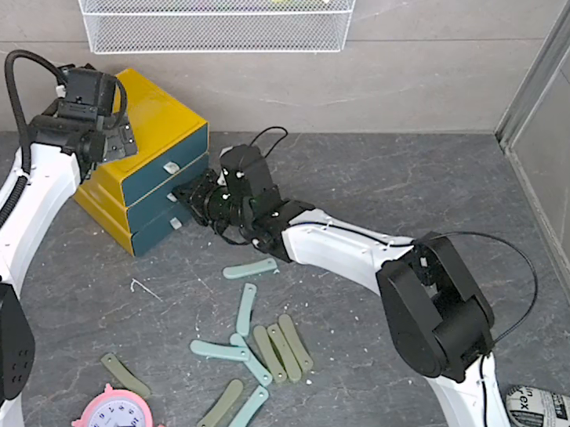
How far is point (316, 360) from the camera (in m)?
0.916
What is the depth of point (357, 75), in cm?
115.2
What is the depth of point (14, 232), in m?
0.544
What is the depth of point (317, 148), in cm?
121.8
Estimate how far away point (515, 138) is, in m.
1.246
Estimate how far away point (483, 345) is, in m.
0.603
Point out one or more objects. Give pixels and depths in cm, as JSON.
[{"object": "white wire mesh basket", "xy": [258, 0], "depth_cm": 91.2}, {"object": "mint knife vertical", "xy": [245, 313], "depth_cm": 96.2}, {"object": "mint knife diagonal", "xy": [258, 372], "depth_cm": 89.8}, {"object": "mint knife", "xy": [239, 270], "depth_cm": 100.7}]
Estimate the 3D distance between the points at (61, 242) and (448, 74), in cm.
83.2
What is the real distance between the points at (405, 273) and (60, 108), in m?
0.439
